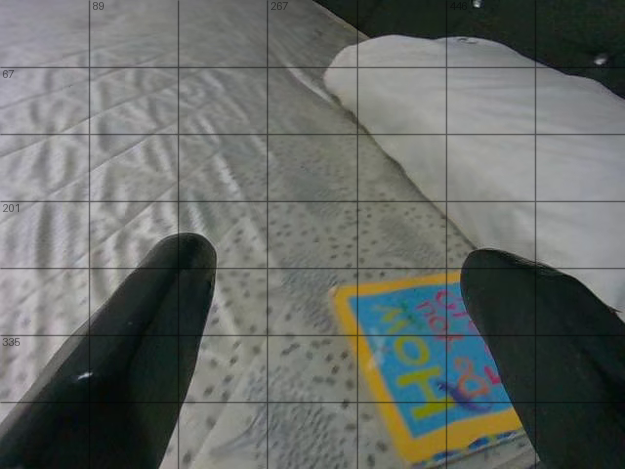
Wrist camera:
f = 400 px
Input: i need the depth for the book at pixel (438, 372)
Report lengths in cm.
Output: 33.8
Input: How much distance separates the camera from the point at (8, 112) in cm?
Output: 53.8
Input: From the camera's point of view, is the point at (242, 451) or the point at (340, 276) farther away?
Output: point at (340, 276)
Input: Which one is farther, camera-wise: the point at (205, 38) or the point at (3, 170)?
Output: point at (205, 38)
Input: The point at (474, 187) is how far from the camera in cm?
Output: 46.2
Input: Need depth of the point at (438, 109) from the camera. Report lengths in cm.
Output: 51.8
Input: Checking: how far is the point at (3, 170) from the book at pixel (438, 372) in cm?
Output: 51.1
